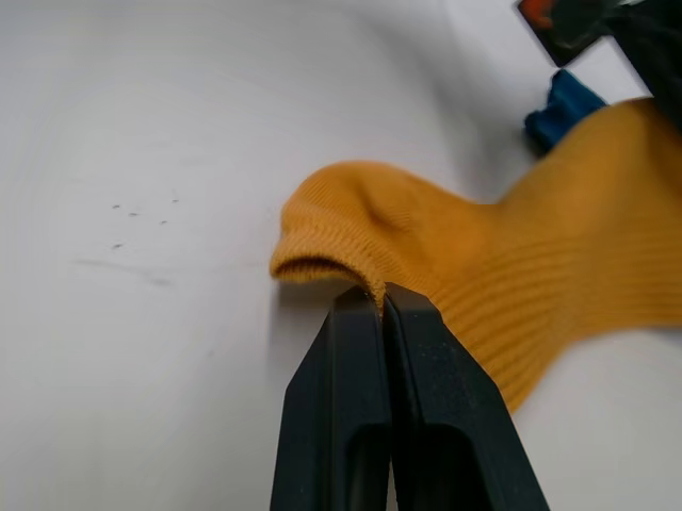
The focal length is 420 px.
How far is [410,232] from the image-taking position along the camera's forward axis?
121 millimetres

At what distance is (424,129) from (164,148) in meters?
0.10

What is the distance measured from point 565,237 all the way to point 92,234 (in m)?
0.13

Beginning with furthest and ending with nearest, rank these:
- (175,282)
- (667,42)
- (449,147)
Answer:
(449,147) → (667,42) → (175,282)

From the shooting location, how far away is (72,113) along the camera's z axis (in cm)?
11.7

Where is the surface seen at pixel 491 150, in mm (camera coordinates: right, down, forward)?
(64, -45, 174)

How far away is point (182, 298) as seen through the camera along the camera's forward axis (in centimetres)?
9.9

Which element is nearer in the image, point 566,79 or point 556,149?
point 556,149

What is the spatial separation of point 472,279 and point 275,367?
0.06 metres

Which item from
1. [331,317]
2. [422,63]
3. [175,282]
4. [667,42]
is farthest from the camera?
[422,63]

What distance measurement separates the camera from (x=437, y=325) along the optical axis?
0.07 metres

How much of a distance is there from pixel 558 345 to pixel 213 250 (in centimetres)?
10.1

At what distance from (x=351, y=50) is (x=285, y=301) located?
0.13 m

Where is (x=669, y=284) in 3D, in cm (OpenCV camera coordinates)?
(11.7, 0.9, 14.5)

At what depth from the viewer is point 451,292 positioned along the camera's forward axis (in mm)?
114

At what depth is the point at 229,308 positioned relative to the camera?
101 mm

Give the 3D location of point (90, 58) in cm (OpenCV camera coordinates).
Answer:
(-7.8, -6.3, 12.9)

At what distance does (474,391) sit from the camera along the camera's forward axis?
2.50 inches

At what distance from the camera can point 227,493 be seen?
0.08 metres

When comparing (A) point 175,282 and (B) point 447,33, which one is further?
(B) point 447,33

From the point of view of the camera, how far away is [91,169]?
4.33 inches

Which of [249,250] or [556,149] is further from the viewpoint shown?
[556,149]

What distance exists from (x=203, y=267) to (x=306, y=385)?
5.1 centimetres
